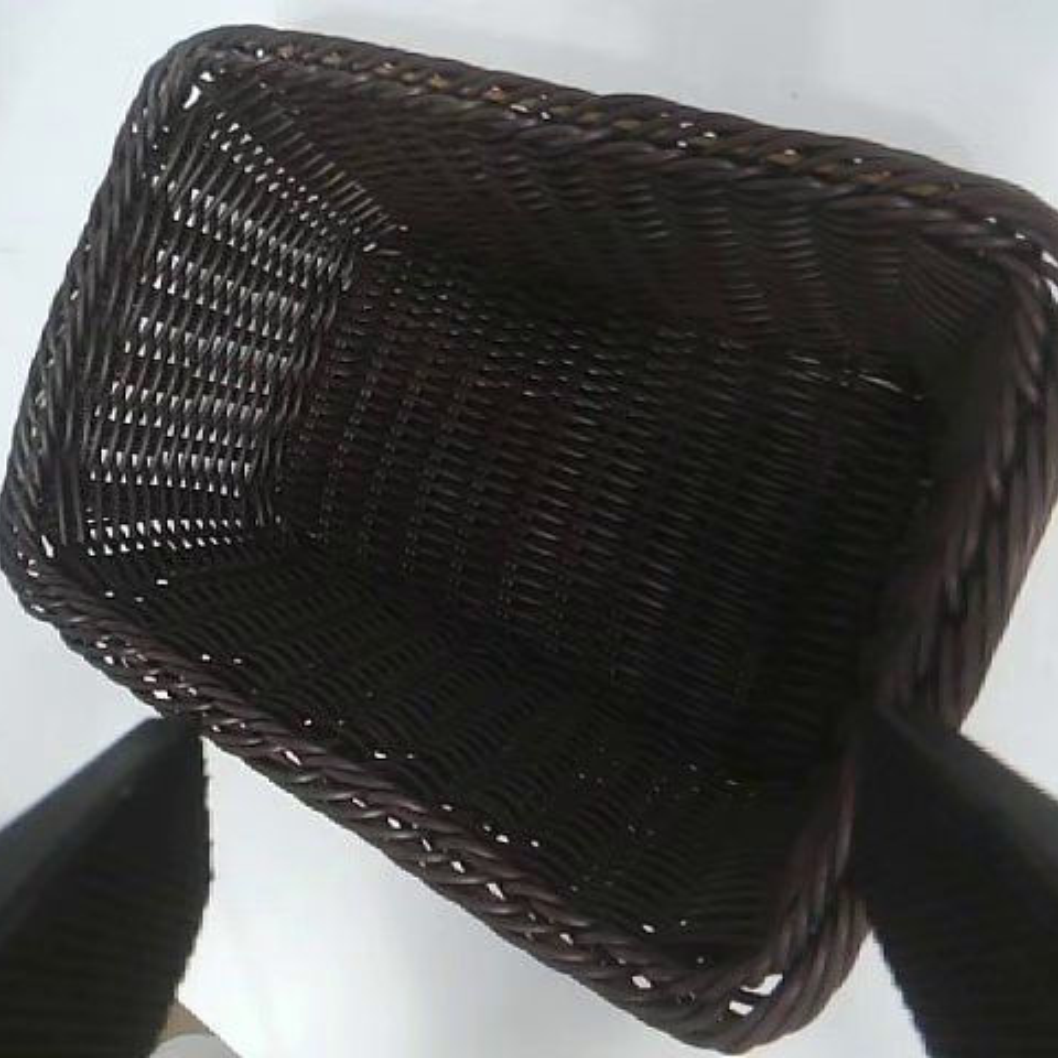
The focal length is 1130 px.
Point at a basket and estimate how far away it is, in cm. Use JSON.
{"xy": [519, 450], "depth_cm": 38.0}
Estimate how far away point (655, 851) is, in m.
0.279
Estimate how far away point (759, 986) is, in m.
0.225
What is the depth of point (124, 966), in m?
0.099
